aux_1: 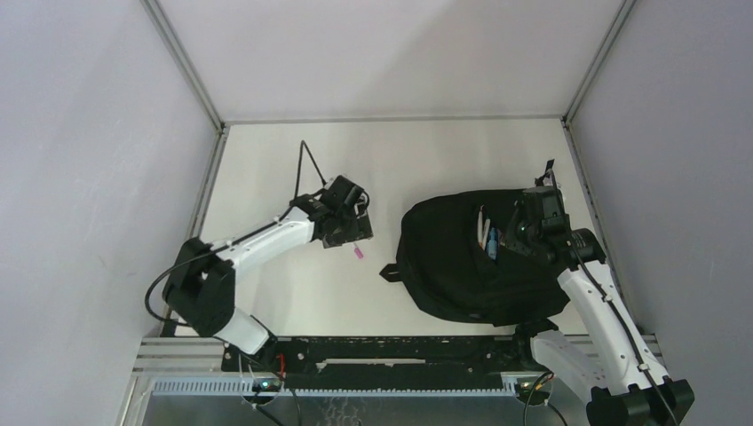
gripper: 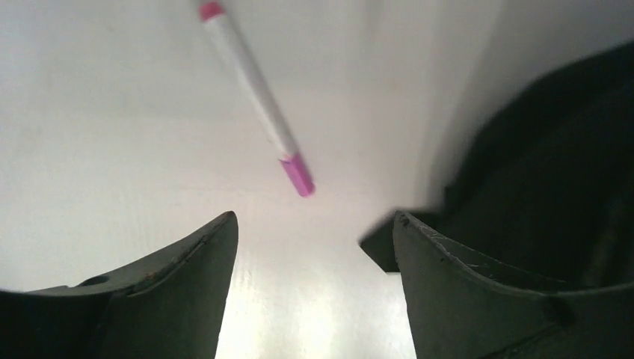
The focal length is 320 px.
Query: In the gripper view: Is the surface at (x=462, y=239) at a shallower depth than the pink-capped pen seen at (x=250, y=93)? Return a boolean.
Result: False
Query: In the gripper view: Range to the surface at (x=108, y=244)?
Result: Roughly 0.205 metres from the viewpoint.
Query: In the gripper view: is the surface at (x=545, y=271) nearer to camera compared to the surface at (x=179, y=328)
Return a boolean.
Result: False
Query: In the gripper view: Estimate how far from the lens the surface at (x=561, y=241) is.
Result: Around 0.165 metres.
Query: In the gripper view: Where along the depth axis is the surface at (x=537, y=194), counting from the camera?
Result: It's about 0.176 metres away.
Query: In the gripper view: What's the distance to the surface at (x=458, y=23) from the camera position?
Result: About 0.197 metres.
